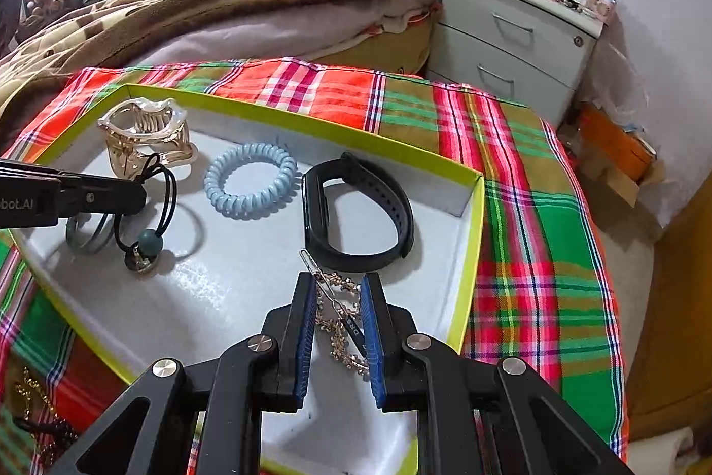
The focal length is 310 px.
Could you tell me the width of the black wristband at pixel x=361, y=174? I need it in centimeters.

~5.2 centimeters

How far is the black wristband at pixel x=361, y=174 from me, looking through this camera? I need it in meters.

~0.167 meters

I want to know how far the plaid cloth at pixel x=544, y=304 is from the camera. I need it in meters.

~0.129 meters

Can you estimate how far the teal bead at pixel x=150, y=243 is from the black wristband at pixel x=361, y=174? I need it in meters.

~0.116 meters

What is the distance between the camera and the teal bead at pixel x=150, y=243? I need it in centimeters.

~13.4 centimeters

